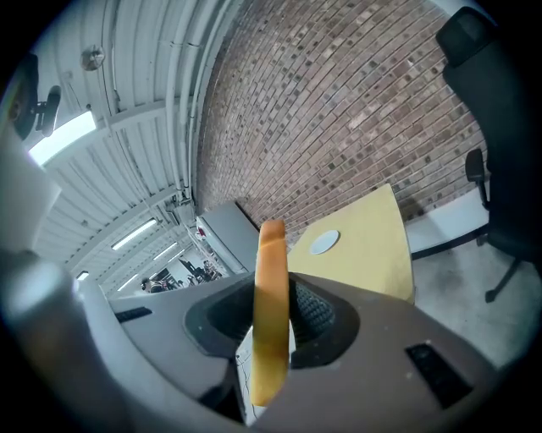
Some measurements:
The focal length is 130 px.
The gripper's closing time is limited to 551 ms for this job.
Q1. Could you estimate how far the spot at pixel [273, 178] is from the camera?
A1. Roughly 1.26 meters.

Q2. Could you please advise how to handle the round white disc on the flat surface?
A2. Grip it gently by its rim and keep it level while lifting, in case it is fragile.

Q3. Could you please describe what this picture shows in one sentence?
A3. A wide-angle view from a gripper shows a long orange-yellow object in front of the camera, with a yellow surface holding a white disc, a brick wall, a black office chair and a ceiling with bright lights beyond.

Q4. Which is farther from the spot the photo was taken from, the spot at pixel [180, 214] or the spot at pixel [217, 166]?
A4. I think the spot at pixel [180, 214].

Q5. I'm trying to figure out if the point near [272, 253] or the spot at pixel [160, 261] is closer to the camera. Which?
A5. Should be the point near [272, 253].

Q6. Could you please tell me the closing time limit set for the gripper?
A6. The gripper's closing time limit is 551 ms.

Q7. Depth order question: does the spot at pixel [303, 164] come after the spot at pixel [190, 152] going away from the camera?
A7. No.

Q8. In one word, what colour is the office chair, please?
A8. Black

